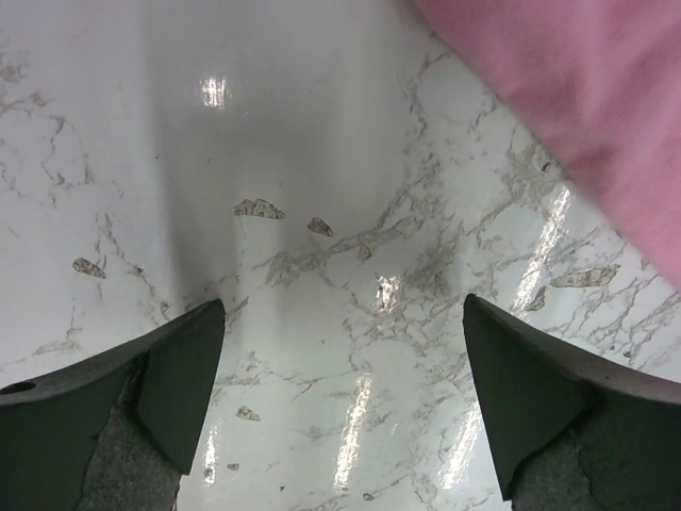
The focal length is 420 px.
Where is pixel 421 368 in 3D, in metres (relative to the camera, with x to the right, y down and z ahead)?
(0.031, 0.047, 0.174)

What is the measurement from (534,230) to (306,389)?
10.9 centimetres

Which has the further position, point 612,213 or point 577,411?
point 612,213

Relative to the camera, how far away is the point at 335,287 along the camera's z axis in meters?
0.153

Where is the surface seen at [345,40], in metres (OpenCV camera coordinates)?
(0.000, -0.061, 0.118)

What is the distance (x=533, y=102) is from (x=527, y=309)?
7.9 cm

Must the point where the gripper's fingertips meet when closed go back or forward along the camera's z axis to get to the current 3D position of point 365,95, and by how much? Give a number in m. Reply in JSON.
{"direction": "back", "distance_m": 0.025}

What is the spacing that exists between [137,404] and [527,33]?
0.141m

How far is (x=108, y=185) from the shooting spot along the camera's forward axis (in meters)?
0.129

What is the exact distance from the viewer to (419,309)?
161mm

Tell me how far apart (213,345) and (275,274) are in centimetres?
3.2

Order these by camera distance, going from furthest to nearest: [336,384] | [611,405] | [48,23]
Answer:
[336,384] > [48,23] > [611,405]

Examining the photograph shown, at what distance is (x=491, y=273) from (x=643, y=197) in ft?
0.196

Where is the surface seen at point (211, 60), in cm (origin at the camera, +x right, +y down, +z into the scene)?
(-3.8, -5.5, 11.6)

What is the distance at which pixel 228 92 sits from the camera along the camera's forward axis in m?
0.120

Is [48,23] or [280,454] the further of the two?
[280,454]

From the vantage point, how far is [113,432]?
0.079 metres

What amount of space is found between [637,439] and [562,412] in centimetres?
2.1

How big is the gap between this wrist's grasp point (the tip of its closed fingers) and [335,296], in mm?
7

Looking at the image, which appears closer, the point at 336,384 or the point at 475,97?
the point at 475,97

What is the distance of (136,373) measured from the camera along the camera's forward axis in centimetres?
8.7

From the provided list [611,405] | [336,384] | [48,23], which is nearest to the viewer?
[611,405]

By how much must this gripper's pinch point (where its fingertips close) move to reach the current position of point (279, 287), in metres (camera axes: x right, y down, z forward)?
(-0.023, -0.007, 0.001)

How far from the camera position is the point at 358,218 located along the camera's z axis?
142 mm

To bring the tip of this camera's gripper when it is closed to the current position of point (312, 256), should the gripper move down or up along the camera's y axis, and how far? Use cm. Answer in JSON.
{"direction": "up", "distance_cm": 1.9}

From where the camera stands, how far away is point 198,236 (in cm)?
13.9

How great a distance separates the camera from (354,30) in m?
0.117
